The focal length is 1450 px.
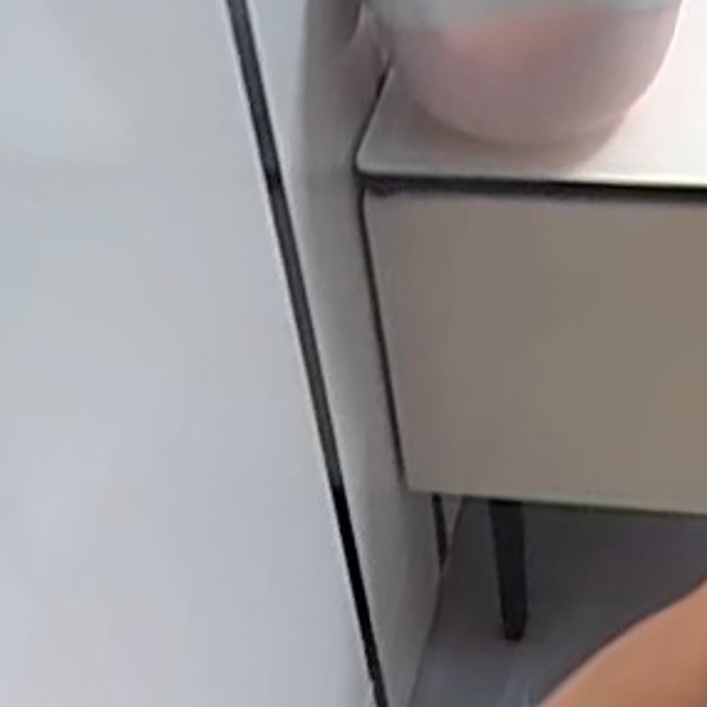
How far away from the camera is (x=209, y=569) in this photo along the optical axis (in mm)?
991

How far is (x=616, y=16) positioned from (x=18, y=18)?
28.9 centimetres

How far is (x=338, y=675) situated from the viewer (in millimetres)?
1048

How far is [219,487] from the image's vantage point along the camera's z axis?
95.4 cm

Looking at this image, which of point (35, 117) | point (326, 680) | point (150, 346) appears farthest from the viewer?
point (326, 680)

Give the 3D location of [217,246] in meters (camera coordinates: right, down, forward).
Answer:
(-0.077, -0.060, 0.827)

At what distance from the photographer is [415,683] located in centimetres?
105.7

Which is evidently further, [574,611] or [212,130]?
[574,611]

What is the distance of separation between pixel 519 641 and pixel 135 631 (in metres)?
0.277

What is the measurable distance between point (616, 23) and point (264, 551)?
459mm

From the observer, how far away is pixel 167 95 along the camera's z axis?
74.5 cm

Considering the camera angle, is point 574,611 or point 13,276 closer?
point 13,276

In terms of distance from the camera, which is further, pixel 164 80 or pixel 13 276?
pixel 13 276

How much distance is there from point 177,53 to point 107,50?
36mm

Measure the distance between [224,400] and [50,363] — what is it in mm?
107

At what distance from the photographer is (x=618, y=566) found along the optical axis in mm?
1059

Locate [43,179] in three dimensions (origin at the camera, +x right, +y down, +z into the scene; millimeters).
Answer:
(-167, -94, 800)

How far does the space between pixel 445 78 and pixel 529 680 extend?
515 mm

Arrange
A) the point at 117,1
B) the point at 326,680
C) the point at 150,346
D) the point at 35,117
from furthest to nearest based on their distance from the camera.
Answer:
the point at 326,680 → the point at 150,346 → the point at 35,117 → the point at 117,1

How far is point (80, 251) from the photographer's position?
2.730 ft

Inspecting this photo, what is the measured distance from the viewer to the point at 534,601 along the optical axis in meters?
1.074

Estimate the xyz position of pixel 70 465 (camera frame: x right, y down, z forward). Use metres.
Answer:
(-0.178, 0.071, 0.930)

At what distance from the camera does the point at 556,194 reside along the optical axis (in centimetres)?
74.1
